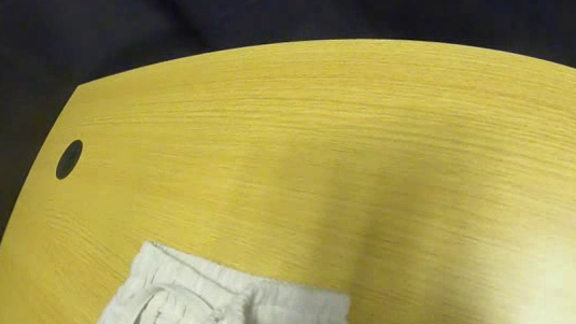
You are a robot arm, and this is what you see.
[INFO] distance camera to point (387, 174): 17 cm.
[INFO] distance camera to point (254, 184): 21 cm.
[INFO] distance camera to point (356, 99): 21 cm.
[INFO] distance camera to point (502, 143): 15 cm.
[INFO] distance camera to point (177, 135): 28 cm.
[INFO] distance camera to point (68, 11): 42 cm.
